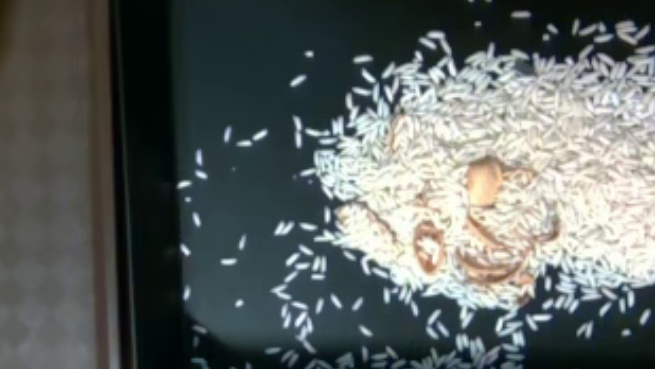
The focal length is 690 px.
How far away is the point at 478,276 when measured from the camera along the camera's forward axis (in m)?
0.277

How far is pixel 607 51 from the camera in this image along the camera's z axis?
0.273 m

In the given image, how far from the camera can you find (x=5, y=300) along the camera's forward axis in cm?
27.7

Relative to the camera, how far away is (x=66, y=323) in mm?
278

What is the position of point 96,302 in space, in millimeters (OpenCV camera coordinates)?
(-97, 50, 277)

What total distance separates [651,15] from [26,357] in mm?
277

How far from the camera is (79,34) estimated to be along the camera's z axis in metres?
0.272

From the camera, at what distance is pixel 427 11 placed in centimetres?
27.3

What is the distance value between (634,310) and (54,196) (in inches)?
9.05

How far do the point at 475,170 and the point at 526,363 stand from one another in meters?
0.077

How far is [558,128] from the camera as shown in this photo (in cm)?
27.4

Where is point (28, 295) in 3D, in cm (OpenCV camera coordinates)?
(-12.8, 4.8, 27.7)

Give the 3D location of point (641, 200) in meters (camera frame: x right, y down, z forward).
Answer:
(0.111, 0.006, 0.275)

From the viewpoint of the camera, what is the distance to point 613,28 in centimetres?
27.3

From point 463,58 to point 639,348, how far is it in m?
0.126

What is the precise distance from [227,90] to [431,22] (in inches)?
3.17

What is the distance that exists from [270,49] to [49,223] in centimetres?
11.6

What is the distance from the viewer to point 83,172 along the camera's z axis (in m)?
0.275
